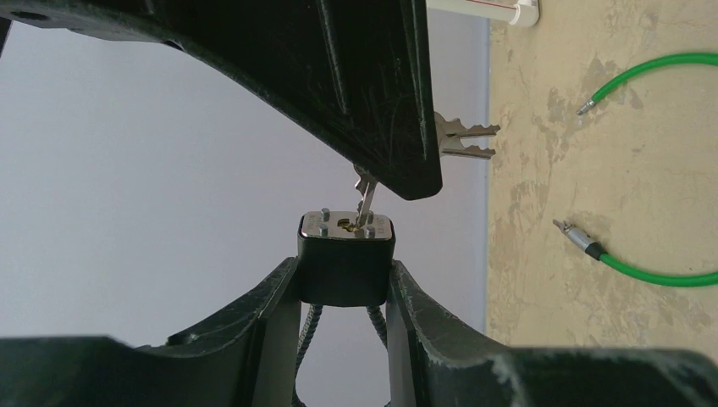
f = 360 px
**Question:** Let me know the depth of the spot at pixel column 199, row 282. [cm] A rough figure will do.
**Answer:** I'd say 68 centimeters.

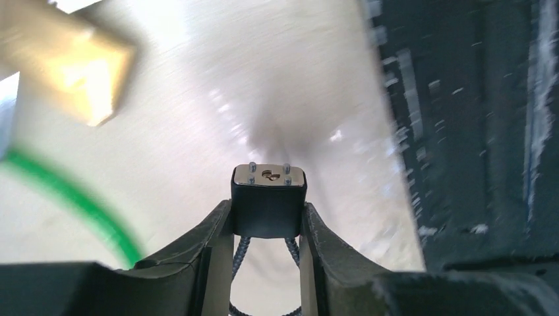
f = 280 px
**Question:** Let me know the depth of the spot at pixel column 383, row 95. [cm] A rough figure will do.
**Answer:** I'd say 14 centimeters.

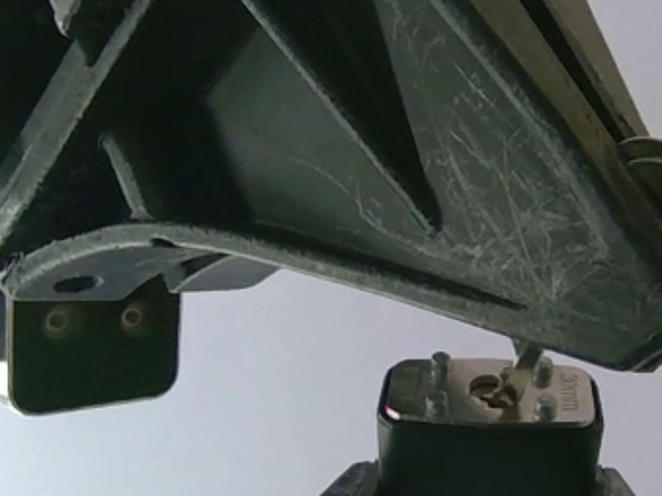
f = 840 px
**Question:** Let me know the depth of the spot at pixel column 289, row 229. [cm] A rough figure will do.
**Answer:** I'd say 13 centimeters.

